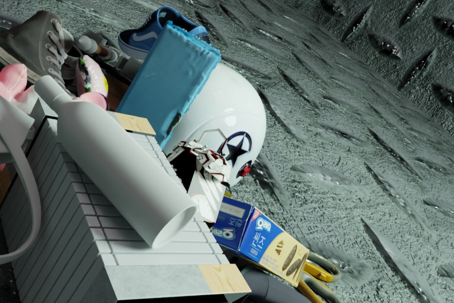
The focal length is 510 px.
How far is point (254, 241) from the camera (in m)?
0.630
